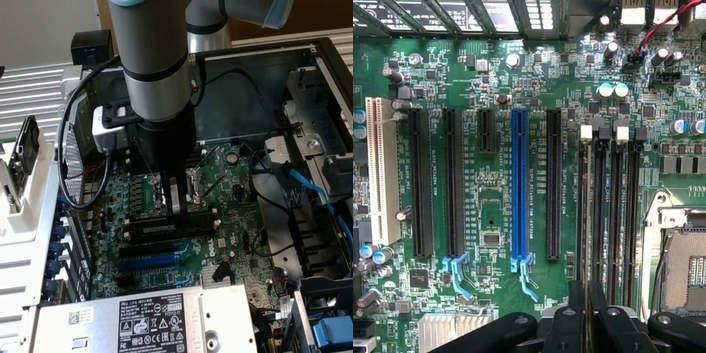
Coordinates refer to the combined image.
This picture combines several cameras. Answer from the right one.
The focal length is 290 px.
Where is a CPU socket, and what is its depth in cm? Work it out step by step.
Position in the image: (701, 273)
Edge pixels: (699, 315), (705, 228)
Size in pixels = √((705 - 699)² + (315 - 228)²) = 87 px
Actual size ≈ 5.8 cm
Depth = focal length × actual size / size in pixels = 290 × 5.8 / 87 = 19.3 cm
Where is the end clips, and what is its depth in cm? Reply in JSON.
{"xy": [585, 133], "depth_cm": 16.1}
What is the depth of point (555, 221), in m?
0.182
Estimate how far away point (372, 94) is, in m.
0.176
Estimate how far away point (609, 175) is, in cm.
18.1
